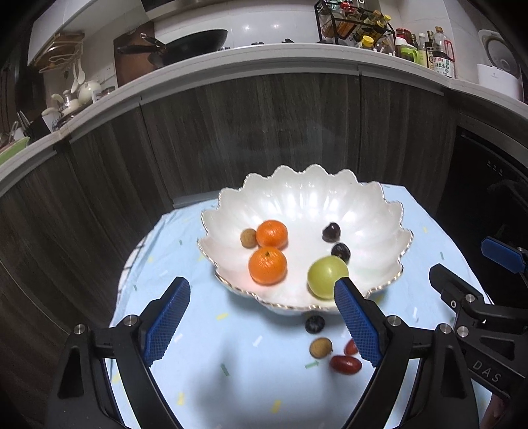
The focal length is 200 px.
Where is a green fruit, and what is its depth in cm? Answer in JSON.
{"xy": [327, 270], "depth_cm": 20.4}
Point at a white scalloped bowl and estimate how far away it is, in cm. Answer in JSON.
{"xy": [307, 200], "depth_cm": 36.0}
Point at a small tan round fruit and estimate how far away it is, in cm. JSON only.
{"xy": [321, 346], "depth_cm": 16.7}
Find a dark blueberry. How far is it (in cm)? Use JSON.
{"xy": [314, 325], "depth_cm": 19.3}
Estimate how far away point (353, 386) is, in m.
0.136
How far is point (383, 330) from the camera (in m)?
0.061
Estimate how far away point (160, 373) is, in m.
0.160
